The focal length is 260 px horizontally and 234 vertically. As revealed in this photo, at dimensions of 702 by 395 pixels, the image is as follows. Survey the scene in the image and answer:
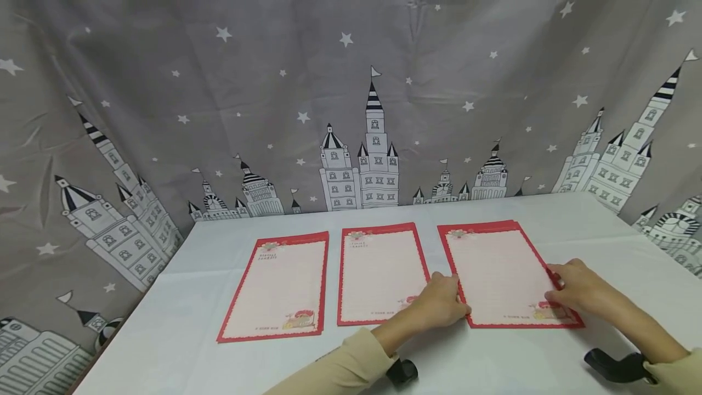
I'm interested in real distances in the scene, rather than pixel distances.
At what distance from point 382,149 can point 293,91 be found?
0.227 m

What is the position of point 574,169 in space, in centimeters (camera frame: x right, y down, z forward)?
(51.4, -7.5, 64.1)

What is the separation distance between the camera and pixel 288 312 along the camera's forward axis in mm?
459

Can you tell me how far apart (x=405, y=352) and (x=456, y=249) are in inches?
9.55

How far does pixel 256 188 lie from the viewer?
651 mm

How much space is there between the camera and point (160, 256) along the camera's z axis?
0.572 m

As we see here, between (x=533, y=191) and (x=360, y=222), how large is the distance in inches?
17.47

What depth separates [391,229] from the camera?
24.07 inches

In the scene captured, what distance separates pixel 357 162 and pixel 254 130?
0.236 metres

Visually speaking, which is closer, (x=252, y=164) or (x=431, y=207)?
(x=252, y=164)

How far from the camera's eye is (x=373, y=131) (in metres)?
0.572

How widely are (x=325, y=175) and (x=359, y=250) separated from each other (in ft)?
0.706

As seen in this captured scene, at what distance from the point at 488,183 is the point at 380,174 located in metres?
0.275

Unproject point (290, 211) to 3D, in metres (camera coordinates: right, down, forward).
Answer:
(-0.191, 0.040, 0.703)

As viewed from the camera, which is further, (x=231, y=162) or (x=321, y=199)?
(x=321, y=199)

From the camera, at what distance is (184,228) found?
666mm

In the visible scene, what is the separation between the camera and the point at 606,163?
1.976 feet

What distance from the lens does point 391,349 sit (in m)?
0.332

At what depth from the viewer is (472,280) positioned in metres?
0.484

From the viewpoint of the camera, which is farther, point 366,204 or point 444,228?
point 366,204

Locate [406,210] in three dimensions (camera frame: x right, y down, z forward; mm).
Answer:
(110, 37, 670)
